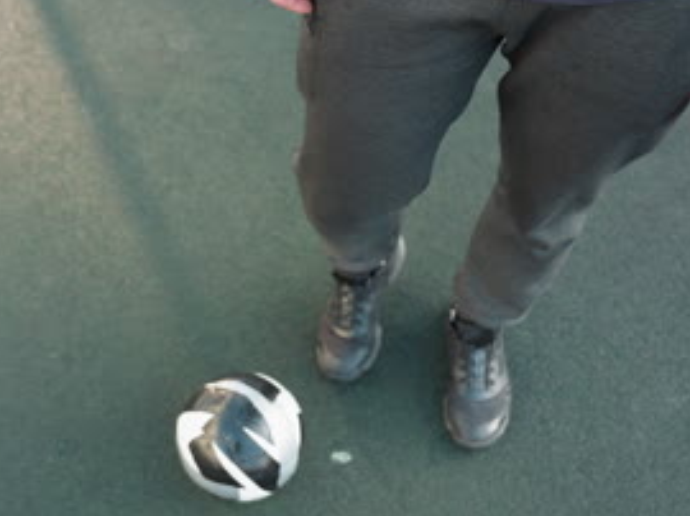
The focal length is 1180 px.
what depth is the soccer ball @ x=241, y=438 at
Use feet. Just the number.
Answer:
6.1
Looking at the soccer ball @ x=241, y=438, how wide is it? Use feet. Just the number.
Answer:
0.7
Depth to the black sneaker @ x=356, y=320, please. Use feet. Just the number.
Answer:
6.9
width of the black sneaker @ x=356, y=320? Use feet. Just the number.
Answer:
0.4
